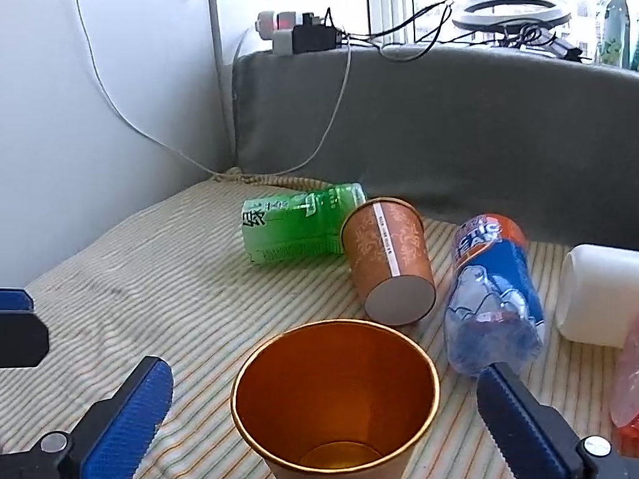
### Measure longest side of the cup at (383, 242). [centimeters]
Around 10.7 cm long.

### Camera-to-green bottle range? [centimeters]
Roughly 36.1 cm from the viewpoint.

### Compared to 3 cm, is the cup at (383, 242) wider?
Yes.

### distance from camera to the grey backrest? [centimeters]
34.6 cm.

